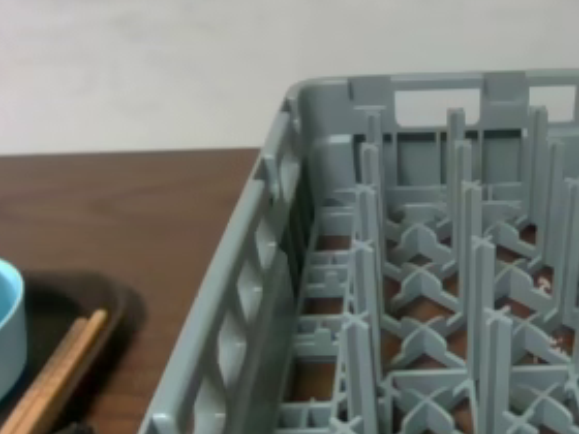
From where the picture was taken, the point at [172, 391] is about 8.6 inches away.
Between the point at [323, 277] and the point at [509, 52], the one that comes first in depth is the point at [323, 277].
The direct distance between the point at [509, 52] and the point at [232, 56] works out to 9.2 inches.
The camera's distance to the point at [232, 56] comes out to 23.3 inches.
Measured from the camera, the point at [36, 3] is 23.7 inches away.
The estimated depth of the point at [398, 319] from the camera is 14.8 inches.
